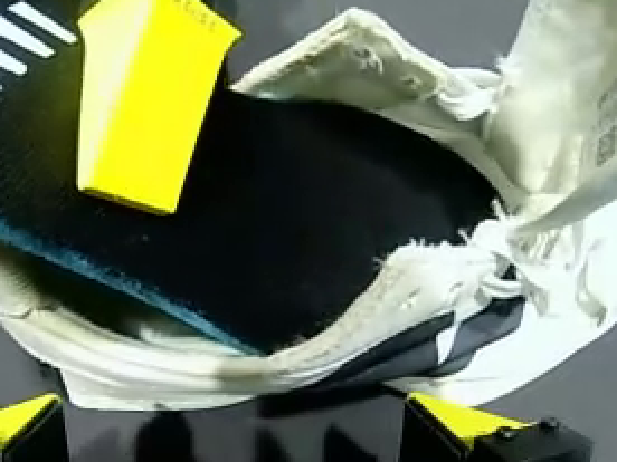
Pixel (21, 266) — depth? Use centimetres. ~9.9 cm
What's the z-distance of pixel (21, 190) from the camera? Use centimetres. ~6.2 cm
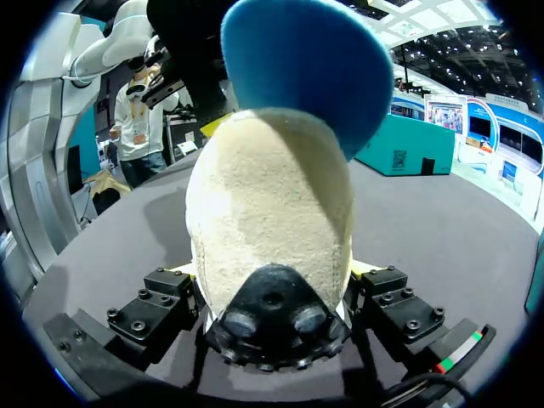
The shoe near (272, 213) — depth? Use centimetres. ~5.4 cm
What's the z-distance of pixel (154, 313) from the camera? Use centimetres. ~4.5 cm
